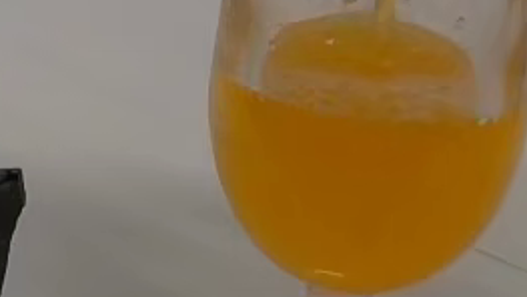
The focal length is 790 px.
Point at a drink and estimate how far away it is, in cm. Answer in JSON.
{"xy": [363, 169], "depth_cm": 15.4}
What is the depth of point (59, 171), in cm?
37.4
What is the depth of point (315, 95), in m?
0.154
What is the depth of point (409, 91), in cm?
15.0
